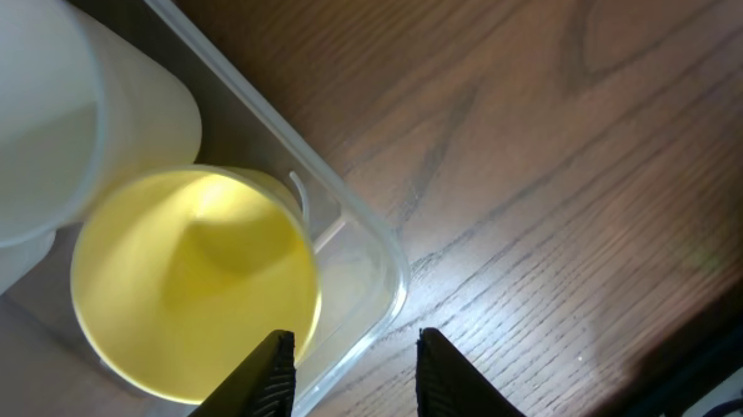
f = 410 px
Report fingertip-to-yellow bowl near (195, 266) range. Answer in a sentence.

From the fingertips, the distance to the yellow bowl near (195, 266) comes to 103 mm.

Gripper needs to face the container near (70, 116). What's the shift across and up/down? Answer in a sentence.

To face the container near (70, 116) head-on, the hand should translate 74 mm to the left and 46 mm up.

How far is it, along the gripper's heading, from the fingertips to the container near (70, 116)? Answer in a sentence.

Along the gripper's pointing direction, the container near (70, 116) lies ahead of the fingertips by 38 mm.

